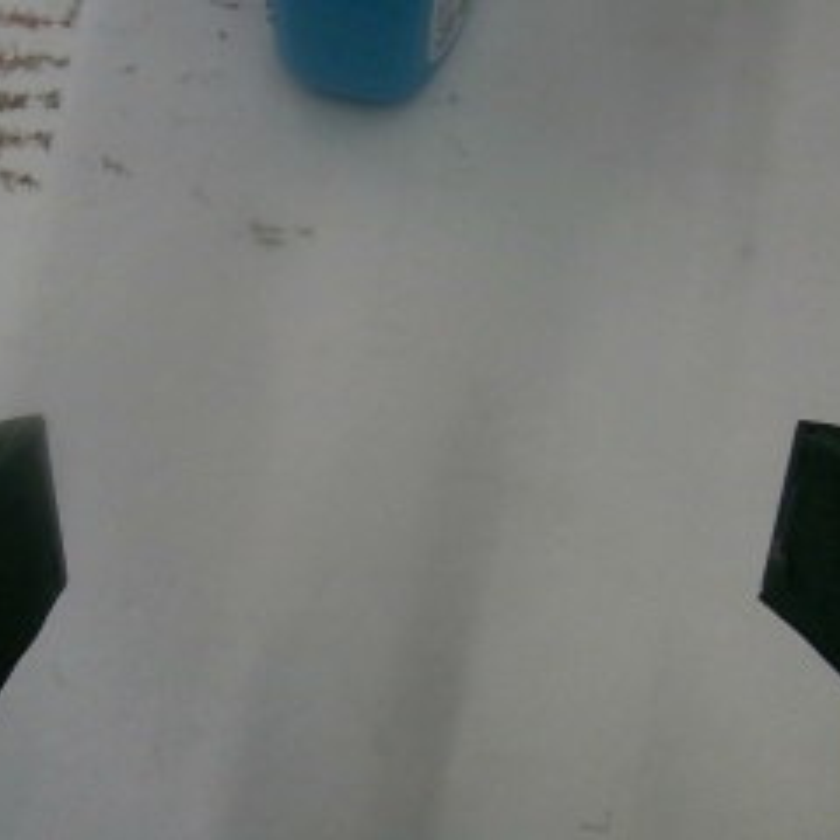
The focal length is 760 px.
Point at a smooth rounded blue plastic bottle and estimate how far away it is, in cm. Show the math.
Position in the image: (365, 47)
Edge pixels: (278, 52), (446, 52)
Size in the image = 446 - 278 = 168 px
True size ~ 4.1 cm
Distance from the camera = focal length * true size / size in the image = 760 * 4.1 / 168 = 18.5 cm
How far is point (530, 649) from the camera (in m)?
0.18
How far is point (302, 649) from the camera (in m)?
0.18
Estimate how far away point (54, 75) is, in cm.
20.1
